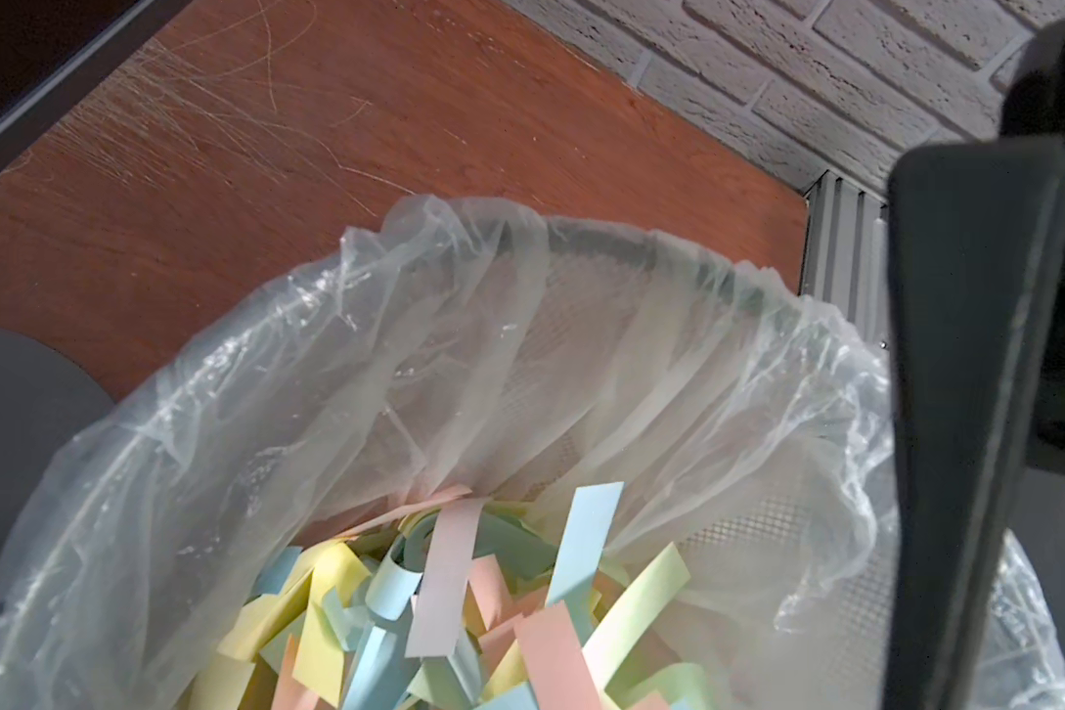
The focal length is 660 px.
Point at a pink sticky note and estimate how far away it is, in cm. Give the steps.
Pixel: (437, 625)
Edges: (430, 656), (465, 500)
Apparent span = sqrt((465 - 430)**2 + (656 - 500)**2) = 160 px
Physical span ~ 5.7 cm
Distance from the camera = focal length * physical span / apparent span = 660 * 5.7 / 160 = 23.5 cm
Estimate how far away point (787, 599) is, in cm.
21.5
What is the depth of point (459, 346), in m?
0.171
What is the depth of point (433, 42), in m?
0.536
